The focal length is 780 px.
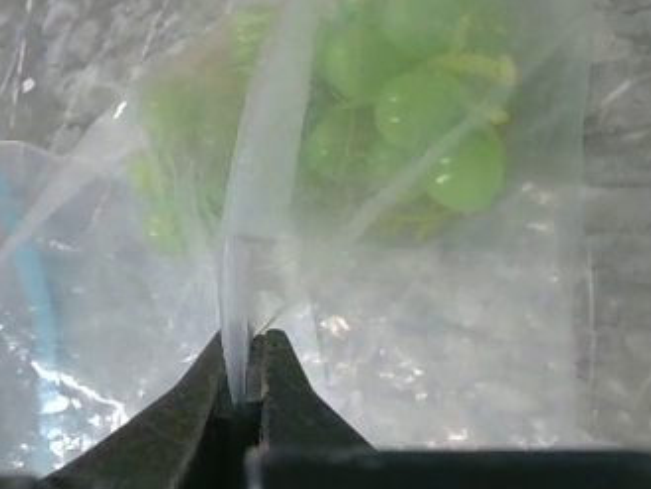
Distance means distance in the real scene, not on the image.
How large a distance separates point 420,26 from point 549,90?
0.118 ft

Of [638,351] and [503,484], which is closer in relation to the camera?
[503,484]

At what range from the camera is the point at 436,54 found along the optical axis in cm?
19.8

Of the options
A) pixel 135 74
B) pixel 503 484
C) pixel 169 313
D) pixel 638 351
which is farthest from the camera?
pixel 135 74

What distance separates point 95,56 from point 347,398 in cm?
18.2

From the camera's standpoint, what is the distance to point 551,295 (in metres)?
0.198

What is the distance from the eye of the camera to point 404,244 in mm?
214

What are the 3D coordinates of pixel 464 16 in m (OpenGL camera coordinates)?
(0.035, 0.057, -0.198)

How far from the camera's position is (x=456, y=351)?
0.209 meters

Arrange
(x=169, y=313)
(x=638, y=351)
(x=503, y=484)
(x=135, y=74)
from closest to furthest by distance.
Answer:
(x=503, y=484) < (x=638, y=351) < (x=169, y=313) < (x=135, y=74)

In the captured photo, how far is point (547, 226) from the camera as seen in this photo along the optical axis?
20.0 centimetres

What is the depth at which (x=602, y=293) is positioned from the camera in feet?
0.628

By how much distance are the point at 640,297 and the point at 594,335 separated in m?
0.014

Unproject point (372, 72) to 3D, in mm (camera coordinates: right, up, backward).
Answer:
(12, 45, -203)

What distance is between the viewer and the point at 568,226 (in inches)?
7.76

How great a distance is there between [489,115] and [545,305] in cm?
5.0

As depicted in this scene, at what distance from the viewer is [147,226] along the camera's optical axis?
28.0 centimetres

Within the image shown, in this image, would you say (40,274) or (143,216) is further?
(40,274)

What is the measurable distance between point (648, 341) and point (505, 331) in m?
0.034

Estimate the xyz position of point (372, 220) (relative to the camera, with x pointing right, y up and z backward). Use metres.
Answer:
(0.012, 0.006, -0.209)

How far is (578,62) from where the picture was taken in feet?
0.644

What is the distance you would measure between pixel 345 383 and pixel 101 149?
145 mm
